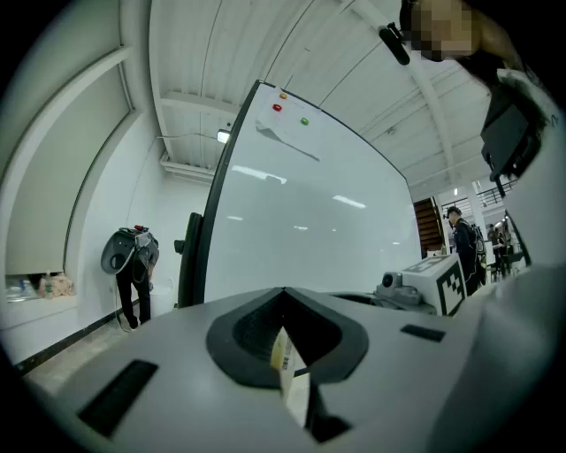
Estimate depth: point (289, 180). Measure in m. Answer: 0.288 m.
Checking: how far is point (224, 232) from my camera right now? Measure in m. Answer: 0.208 m.
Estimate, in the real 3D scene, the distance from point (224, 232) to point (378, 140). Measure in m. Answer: 2.565 m.
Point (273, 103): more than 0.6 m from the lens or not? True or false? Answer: False.
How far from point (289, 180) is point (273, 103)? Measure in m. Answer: 0.290 m.
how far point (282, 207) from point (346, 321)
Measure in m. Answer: 0.229 m.
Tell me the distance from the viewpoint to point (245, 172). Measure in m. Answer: 0.246 m.
